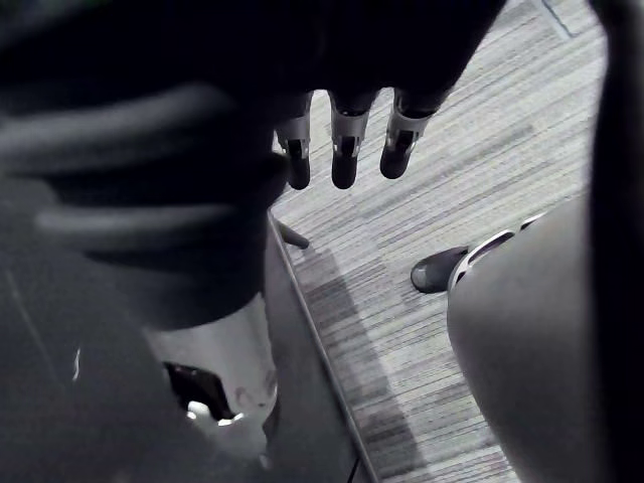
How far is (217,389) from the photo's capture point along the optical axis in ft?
0.223

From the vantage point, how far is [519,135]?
550mm

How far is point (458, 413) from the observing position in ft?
1.779

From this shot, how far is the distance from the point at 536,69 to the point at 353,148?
0.620m

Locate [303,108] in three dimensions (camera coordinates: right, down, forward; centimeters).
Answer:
(-0.2, -2.9, 6.1)

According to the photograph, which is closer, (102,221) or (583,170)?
(102,221)

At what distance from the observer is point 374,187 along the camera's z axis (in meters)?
0.653

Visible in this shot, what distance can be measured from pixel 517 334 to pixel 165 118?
17.4 centimetres

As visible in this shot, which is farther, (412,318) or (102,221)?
(412,318)

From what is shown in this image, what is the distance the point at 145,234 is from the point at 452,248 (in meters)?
0.605

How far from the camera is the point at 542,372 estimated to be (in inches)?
5.38

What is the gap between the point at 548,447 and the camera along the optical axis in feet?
0.445

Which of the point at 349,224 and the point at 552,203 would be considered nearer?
the point at 552,203

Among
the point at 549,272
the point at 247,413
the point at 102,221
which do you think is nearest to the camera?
the point at 102,221

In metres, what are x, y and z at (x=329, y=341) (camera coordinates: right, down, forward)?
(0.036, 0.196, 0.662)

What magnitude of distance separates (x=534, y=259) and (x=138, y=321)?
17.3 centimetres

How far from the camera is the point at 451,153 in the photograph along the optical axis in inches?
23.47

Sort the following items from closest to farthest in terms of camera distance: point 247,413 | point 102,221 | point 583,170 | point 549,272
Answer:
point 102,221
point 247,413
point 549,272
point 583,170

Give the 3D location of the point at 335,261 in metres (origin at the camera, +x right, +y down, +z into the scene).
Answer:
(0.050, 0.020, 0.674)

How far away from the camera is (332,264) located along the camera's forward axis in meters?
0.676

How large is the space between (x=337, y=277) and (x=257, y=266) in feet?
2.005

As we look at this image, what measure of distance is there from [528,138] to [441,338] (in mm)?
396

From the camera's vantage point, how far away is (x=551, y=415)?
0.133 metres
